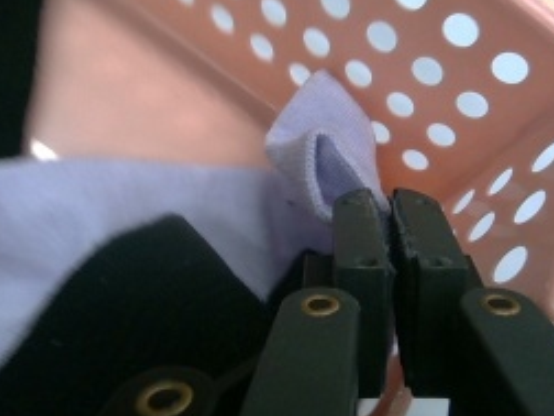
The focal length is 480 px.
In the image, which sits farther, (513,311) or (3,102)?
(3,102)

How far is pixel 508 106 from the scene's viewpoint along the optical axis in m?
0.115

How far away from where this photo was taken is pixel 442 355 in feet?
0.247

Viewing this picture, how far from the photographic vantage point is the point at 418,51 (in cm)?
11.9

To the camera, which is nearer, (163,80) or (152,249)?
(152,249)

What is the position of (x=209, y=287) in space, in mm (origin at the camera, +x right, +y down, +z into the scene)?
(-15, 19, 115)

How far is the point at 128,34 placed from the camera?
168 mm

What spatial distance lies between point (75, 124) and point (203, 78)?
0.043m

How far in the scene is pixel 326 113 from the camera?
122mm

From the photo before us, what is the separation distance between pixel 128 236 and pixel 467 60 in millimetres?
97

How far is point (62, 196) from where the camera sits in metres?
0.129

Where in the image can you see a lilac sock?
[328, 163]

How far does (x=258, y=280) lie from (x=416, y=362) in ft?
0.217

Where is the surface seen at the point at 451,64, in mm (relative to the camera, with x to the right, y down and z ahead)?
(44, -36, 116)

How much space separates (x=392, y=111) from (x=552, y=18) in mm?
46

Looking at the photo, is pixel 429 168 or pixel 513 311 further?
pixel 429 168

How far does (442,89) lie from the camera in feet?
0.403

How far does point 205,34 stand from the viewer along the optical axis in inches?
6.30
